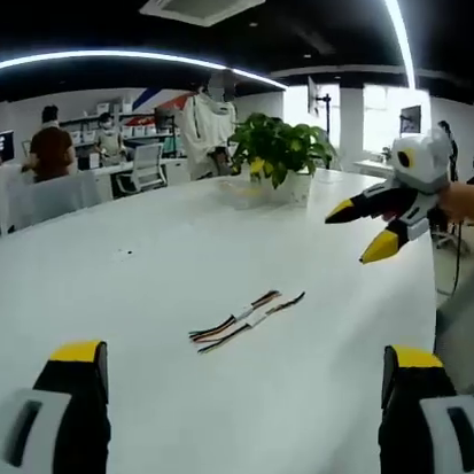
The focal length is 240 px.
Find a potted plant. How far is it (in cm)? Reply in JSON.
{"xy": [279, 150], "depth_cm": 78.1}
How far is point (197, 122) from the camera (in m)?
1.51
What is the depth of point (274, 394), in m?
0.21
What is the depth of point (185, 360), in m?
0.25
